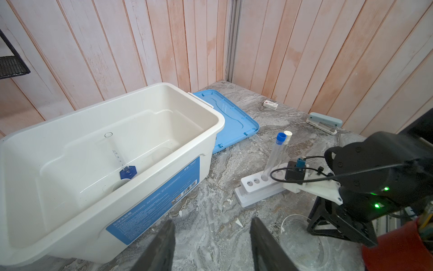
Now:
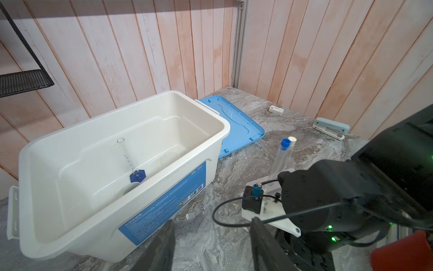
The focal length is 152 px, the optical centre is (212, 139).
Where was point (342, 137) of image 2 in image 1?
[335, 131]
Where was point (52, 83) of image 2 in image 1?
[28, 71]
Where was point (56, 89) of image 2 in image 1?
[36, 78]
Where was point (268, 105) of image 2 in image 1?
[262, 99]
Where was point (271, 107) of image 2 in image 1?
[265, 102]
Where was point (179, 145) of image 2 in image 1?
[172, 140]
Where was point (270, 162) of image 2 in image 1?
[264, 156]
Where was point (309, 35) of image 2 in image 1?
[305, 29]
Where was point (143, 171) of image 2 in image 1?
[133, 167]
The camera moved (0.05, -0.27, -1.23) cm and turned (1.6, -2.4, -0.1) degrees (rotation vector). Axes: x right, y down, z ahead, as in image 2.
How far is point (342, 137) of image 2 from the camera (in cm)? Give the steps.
In image 1: (335, 131)
Lens distortion: small
With the camera's turn undone = (335, 131) rotated by (-1.6, 2.4, 0.1) degrees = (346, 135)
Shift in x = 346 - 342 = 4 px, too small to triangulate
Depth ~ 54.7 cm
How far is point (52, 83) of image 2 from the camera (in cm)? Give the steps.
In image 1: (28, 71)
Lens distortion: small
With the camera's turn undone = (28, 71) rotated by (-1.6, 2.4, 0.1) degrees = (45, 79)
Shift in x = 45 - 52 = -7 px, too small to triangulate
Depth ~ 25.9 cm
